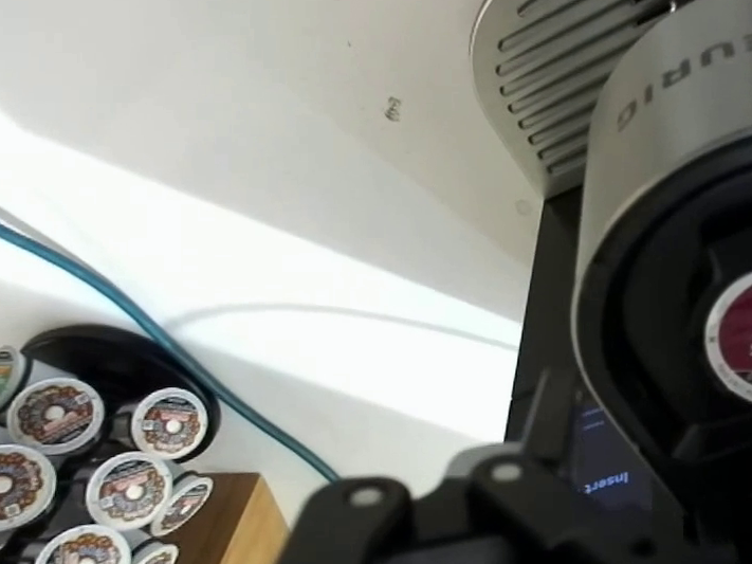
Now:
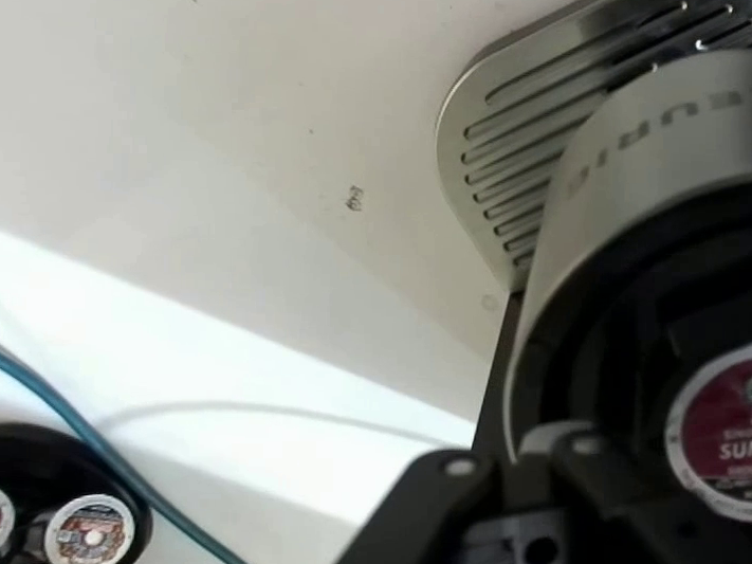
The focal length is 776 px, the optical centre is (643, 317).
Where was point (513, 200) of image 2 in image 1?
[546, 110]
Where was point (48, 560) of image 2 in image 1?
[136, 446]
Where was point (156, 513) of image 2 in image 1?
[223, 404]
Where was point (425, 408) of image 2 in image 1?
[471, 309]
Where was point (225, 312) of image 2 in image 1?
[276, 219]
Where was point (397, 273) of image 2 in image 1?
[435, 180]
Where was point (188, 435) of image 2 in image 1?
[248, 333]
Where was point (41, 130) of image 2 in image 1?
[92, 48]
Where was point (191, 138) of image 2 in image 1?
[235, 52]
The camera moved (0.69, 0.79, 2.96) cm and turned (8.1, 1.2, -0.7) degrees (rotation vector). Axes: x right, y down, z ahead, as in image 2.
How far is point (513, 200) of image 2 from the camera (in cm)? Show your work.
Same point in image 1: (546, 110)
Lens distortion: small
Without the rotation = (546, 110) rotated by (-8.1, -1.2, 0.7) degrees = (534, 222)
Shift in y = 222 − 200 = 22 px
Pixels from centre = 222 − 317 = -95 px
Depth = (focal length × move down − pixels from centre × move ahead) ÷ shift = (776 × 0.79 − (-95) × 2.96) ÷ 22 = (613.04 − (-281.2)) ÷ 22 = 894.24 ÷ 22 = 40.6 cm
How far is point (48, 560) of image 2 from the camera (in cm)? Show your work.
Same point in image 1: (136, 446)
Lens distortion: small
Without the rotation = (136, 446) rotated by (-8.1, -1.2, 0.7) degrees = (92, 558)
Shift in x = 92 − 48 = 44 px
Pixels from centre = 92 − 643 = -551 px
Depth = (focal length × move right − pixels from centre × move ahead) ÷ shift = (776 × 0.69 − (-551) × 2.96) ÷ 44 = (535.44 − (-1630.96)) ÷ 44 = 2166.4 ÷ 44 = 49.2 cm
